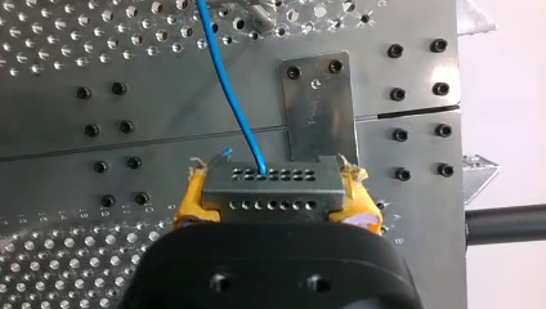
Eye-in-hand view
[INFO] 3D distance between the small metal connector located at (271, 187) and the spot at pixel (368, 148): 193 mm
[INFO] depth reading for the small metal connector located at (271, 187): 116 mm
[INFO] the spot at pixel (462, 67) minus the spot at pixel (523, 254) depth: -44 mm
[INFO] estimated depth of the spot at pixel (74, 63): 310 mm
